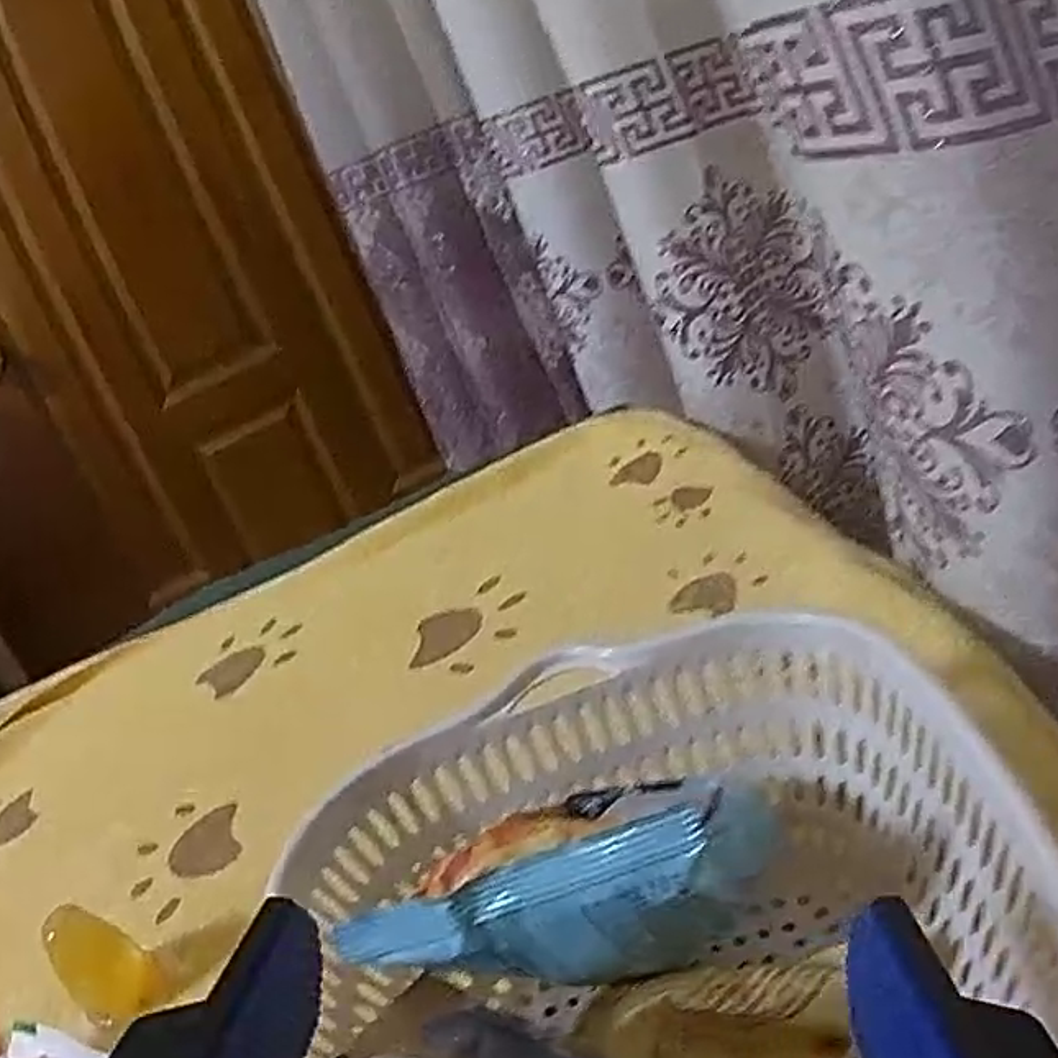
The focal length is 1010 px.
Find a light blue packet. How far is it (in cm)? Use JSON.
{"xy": [645, 893], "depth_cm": 18.8}
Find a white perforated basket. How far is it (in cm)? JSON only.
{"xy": [891, 798], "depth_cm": 24.1}
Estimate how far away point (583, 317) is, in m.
0.731
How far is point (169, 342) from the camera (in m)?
1.281
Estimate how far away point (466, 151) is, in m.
0.900
